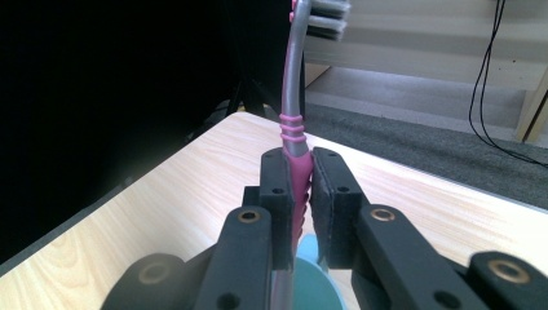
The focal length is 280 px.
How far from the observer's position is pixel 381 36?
4.125 feet

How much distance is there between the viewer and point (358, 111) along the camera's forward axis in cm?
156.6

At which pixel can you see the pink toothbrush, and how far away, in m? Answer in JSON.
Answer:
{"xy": [294, 129], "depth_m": 0.092}

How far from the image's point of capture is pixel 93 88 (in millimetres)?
731

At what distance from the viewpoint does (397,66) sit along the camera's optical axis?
129.3 cm

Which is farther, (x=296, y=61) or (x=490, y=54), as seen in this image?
(x=490, y=54)

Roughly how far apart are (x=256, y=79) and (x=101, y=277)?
3.983 ft

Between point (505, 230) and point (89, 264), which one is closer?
point (505, 230)

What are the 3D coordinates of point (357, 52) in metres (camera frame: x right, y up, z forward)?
(0.412, 0.503, 1.378)

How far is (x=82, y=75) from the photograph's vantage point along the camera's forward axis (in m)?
0.70

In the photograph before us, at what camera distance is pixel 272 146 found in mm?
446

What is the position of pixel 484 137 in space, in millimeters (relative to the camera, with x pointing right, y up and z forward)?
(939, 76, 1244)

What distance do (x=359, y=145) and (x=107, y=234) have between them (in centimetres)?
120.2

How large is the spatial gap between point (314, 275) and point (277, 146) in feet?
0.91

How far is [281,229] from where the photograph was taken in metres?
0.08

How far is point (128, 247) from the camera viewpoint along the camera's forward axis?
1.144 ft

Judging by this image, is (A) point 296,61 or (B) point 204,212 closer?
(A) point 296,61

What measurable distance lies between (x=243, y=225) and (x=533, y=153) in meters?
1.50
